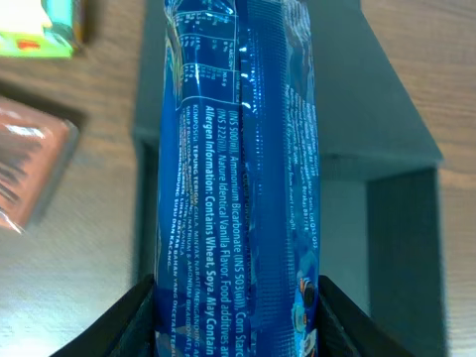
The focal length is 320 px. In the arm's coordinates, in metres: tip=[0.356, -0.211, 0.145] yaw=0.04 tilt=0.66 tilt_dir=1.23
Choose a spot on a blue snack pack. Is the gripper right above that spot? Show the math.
Blue snack pack: at (236, 296)
Where the gripper would land: (230, 293)
Offset right in the picture ≈ -0.006 m
Offset up in the picture ≈ 0.004 m
Picture right, in the arm's axes = (cos(yaw), sin(yaw)) = (cos(0.04), sin(0.04)) = (0.999, 0.040)
Picture up, in the arm's axes = (-sin(yaw), cos(yaw)) = (-0.040, 0.999)
Move = offset right * picture right + offset up * picture up = -0.006 * (0.999, 0.040) + 0.004 * (-0.040, 0.999) = (-0.006, 0.004) m
New position = tip + move = (0.356, -0.211) + (-0.006, 0.004) = (0.350, -0.207) m
Length of the move = sqrt((-0.006)^2 + 0.004^2) = 0.007 m
Lined up (within 0.02 m)? 0.007 < 0.02, so yes
